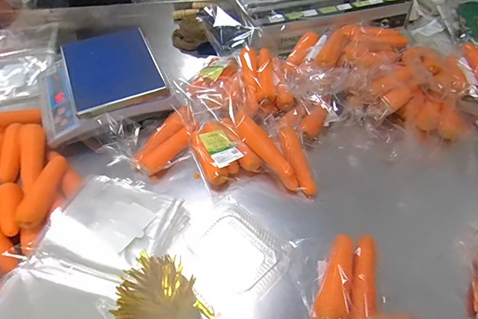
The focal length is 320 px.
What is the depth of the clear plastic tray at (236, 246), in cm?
61.6
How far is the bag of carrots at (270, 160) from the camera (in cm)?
71.6
